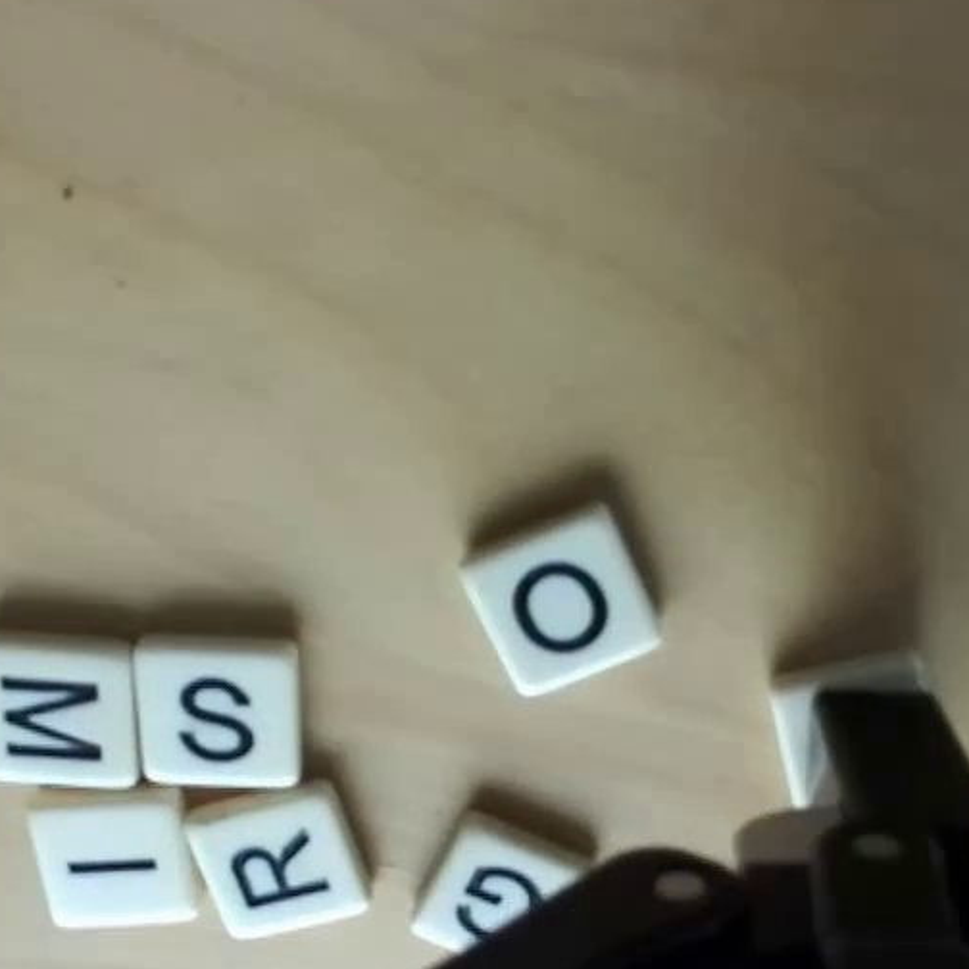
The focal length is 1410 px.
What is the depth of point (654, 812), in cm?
18.1
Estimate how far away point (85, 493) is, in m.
0.161
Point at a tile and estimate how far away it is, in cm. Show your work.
Pixel: (556, 591)
Edge pixels: (486, 634), (637, 571)
Size in pixels = sqrt((637 - 486)^2 + (634 - 571)^2) = 164 px
True size ≈ 1.9 cm
Distance from the camera = focal length * true size / size in pixels = 1410 * 1.9 / 164 = 16.3 cm
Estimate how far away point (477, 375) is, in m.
0.157
